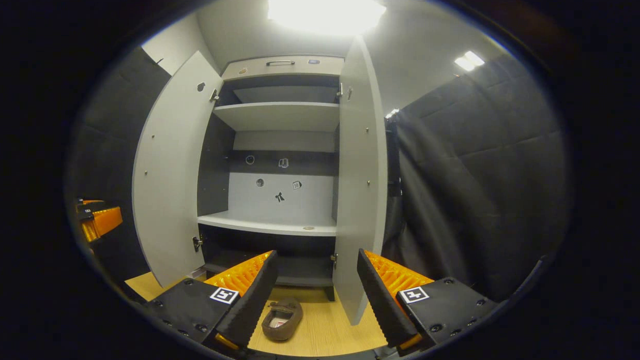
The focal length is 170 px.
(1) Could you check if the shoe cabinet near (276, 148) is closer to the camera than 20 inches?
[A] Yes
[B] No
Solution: B
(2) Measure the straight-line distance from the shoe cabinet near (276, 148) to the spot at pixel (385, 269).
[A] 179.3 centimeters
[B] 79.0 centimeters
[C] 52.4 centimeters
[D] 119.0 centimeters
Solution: B
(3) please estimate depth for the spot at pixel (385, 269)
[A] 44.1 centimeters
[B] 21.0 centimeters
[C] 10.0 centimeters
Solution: C
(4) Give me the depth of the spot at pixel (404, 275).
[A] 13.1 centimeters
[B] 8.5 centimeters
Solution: B
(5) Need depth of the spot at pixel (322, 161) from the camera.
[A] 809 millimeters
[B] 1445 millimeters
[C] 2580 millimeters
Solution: A
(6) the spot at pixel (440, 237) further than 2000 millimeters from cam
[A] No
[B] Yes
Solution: A
